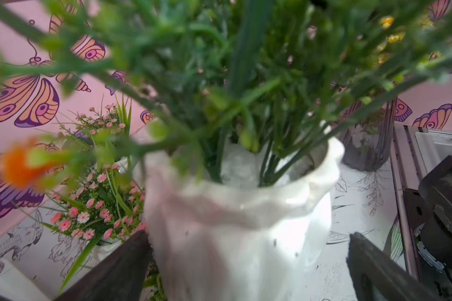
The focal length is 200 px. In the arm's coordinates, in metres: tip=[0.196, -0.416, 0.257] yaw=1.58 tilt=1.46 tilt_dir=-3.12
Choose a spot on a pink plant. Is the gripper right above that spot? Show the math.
Pink plant: at (65, 224)
Going straight down, the gripper lands: below the image
Error right in the image ≈ -0.207 m
Error up in the image ≈ 0.075 m
Image right, in the arm's axes = (cos(yaw), sin(yaw)) = (cos(1.58), sin(1.58)) = (-0.009, 1.000)
Image up, in the arm's axes = (-sin(yaw), cos(yaw)) = (-1.000, -0.009)
Move = error right · image right + error up · image up = -0.207 · (-0.009, 1.000) + 0.075 · (-1.000, -0.009) = (-0.073, -0.208) m
New position = tip + move = (0.196, -0.416) + (-0.073, -0.208) = (0.123, -0.624) m
Length of the move = √((-0.073)² + (-0.208)²) = 0.220 m
Lined up (within 0.02 m)? 0.220 ≥ 0.02, so no
